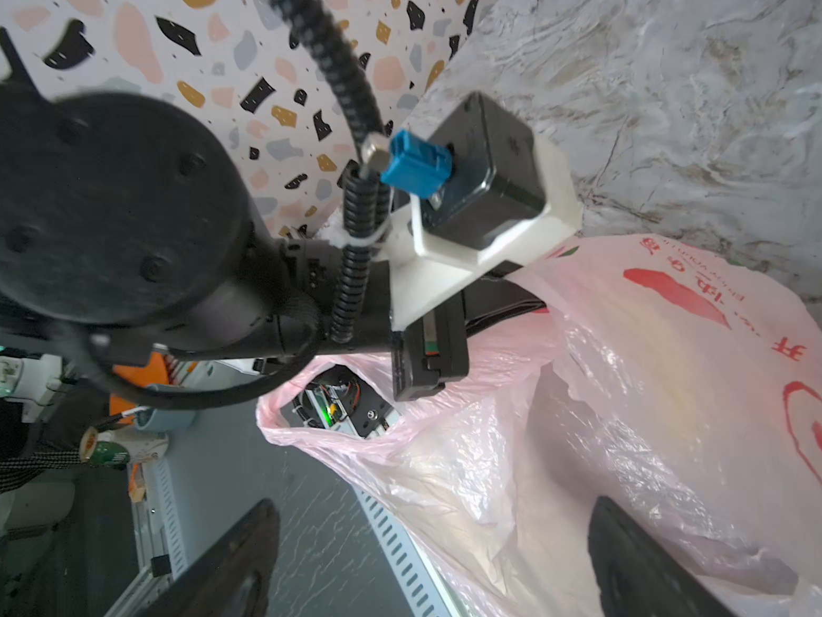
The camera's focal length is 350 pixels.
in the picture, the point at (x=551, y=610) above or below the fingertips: below
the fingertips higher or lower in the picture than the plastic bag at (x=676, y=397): lower
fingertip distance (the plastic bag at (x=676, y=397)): 0.122 meters
